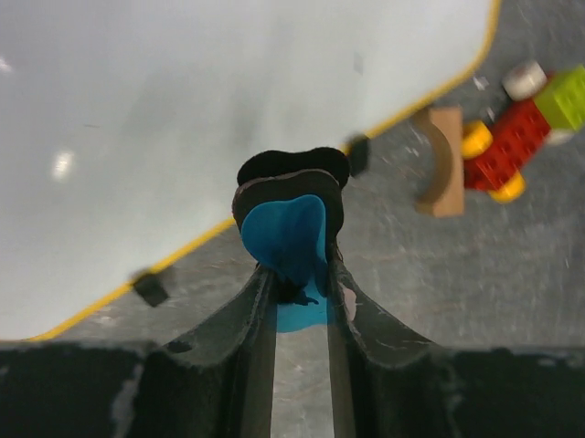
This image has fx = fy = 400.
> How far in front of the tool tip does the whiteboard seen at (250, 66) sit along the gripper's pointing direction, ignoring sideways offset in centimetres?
Something like 10.2 cm.
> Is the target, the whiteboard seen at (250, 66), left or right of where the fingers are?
The whiteboard seen at (250, 66)? left.
